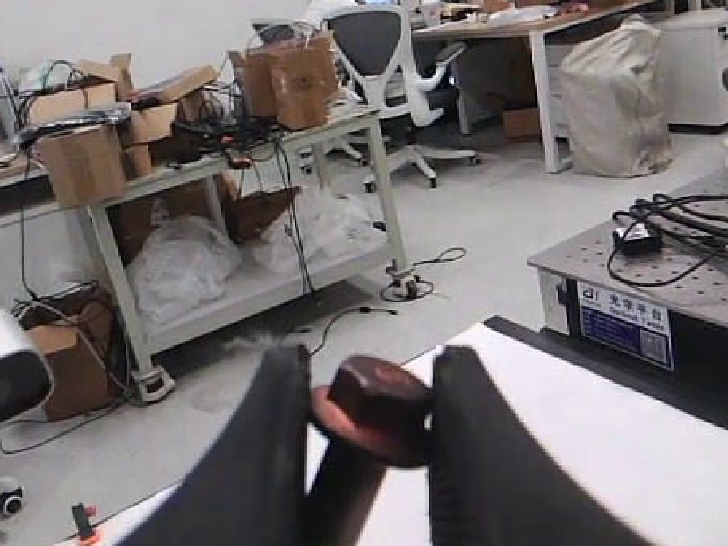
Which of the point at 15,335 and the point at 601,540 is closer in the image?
the point at 601,540

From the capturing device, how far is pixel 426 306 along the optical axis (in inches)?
107.48

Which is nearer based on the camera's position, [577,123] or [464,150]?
[577,123]

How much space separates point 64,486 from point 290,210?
116.5 cm

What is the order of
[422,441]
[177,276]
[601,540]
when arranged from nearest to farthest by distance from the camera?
[601,540]
[422,441]
[177,276]

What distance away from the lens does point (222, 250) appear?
9.419ft

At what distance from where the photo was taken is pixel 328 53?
2.514m

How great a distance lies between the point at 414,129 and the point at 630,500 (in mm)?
3507

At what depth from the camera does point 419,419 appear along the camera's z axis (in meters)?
0.101

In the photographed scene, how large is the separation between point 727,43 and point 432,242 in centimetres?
158.6

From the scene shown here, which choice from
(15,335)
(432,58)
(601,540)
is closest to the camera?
(601,540)

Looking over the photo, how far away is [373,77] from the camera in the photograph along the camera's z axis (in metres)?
3.542

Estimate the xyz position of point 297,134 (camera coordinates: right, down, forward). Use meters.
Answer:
(-0.219, -0.451, 2.501)

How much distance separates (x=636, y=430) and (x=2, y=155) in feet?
9.170

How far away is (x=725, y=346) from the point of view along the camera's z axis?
724mm

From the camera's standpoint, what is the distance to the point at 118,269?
95.46 inches

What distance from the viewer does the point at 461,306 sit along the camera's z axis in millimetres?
2673

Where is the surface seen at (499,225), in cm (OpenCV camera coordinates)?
(57.0, -20.1, 326.1)

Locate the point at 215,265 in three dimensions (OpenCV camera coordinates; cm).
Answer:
(-52.5, -2.9, 276.8)

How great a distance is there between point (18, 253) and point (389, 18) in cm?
189.4

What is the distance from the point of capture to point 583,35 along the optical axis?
11.818ft

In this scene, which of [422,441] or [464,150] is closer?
[422,441]

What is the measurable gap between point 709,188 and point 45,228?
7.430 feet
